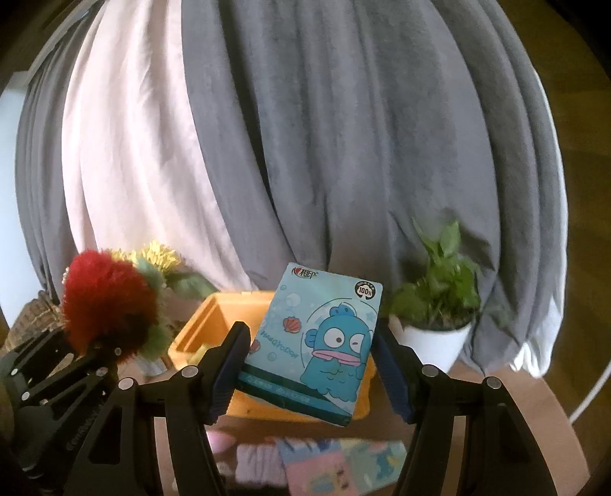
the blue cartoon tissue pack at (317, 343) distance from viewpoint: 0.10 m
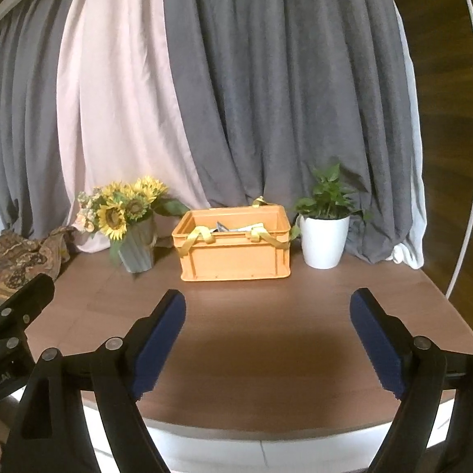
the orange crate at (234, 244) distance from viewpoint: 0.60 m
